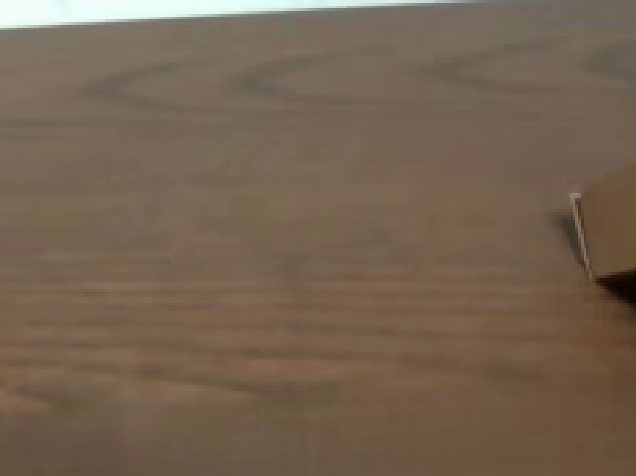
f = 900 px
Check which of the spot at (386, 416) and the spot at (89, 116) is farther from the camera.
the spot at (89, 116)
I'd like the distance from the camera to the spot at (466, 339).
35.8cm
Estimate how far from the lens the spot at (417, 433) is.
31.8cm
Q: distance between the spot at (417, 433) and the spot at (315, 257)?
10.5cm
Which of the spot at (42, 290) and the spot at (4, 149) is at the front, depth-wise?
the spot at (42, 290)
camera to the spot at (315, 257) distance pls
39.6cm
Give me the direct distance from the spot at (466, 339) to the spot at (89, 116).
25.2cm
